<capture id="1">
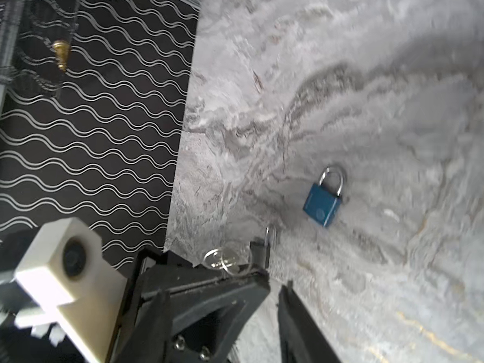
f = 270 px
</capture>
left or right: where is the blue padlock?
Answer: right
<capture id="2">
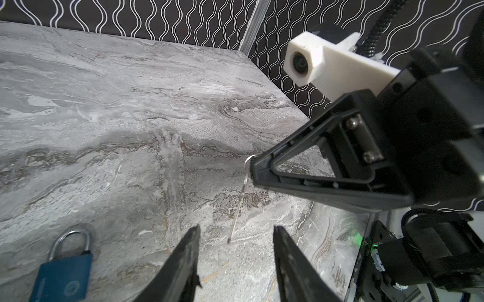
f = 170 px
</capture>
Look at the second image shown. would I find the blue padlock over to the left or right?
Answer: left
